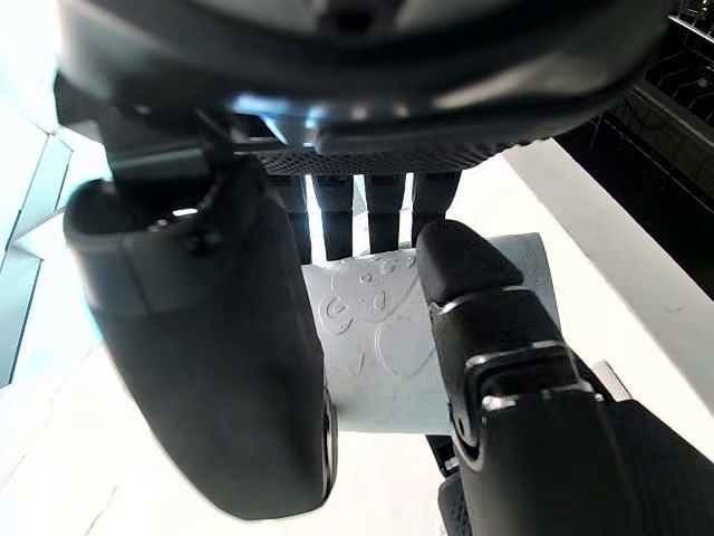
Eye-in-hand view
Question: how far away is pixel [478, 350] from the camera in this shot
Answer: 7.0 cm.

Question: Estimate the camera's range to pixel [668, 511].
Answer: 4.8 cm.

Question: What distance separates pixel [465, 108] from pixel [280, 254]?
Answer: 3.8 cm.

